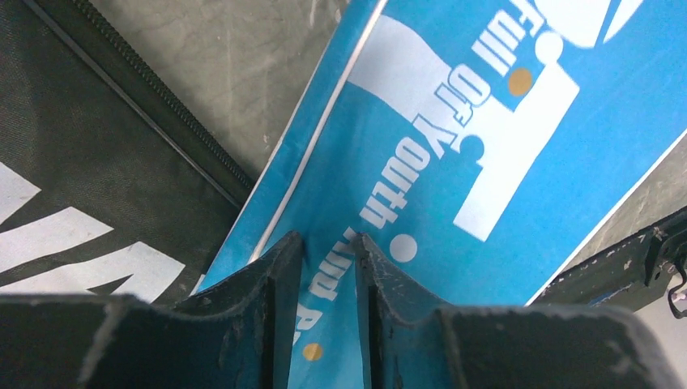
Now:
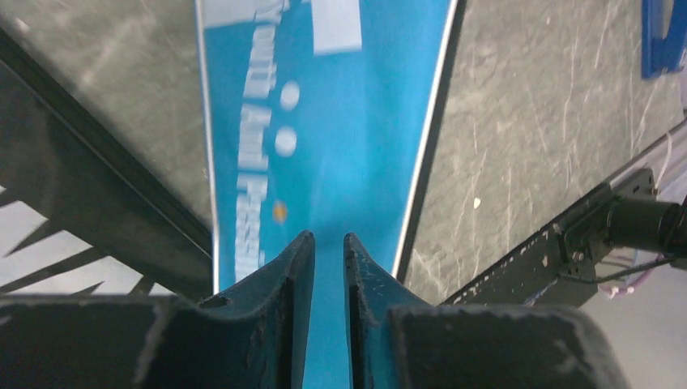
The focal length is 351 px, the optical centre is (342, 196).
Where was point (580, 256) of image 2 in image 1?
[671, 266]
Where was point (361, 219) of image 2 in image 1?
hidden
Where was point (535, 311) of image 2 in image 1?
on the gripper
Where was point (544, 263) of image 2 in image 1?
[625, 267]
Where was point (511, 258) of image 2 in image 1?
[595, 261]
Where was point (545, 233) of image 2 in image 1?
[641, 236]
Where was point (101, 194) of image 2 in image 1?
[127, 159]
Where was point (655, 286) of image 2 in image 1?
out of view
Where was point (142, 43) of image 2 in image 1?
out of view
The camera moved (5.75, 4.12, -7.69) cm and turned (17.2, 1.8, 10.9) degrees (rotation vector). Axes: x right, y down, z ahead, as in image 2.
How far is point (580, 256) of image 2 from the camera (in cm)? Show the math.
In image 1: (671, 266)
Lens distortion: small
With the camera's turn undone = (671, 266) rotated by (-17.2, -1.8, -10.9) degrees = (694, 312)
Disparity in x = 694 - 580 = 114 px
Pixels from centre = 694 - 342 = 352 px
Depth = (focal length · move right - pixels from centre · move ahead) / disparity = (351 · 5.75 - 352 · (-7.69)) / 114 = (2018.25 - (-2706.88)) / 114 = 4725.13 / 114 = 41.4 cm
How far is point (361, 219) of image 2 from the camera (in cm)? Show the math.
In image 1: hidden, so can't triangulate
Depth ≈ 17.1 cm
